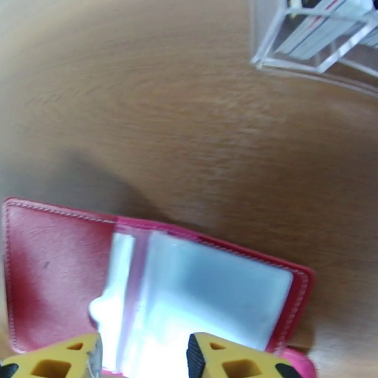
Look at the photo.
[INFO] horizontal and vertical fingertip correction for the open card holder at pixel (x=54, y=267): left by 5 cm; up by 0 cm
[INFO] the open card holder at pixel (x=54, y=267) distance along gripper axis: 4 cm
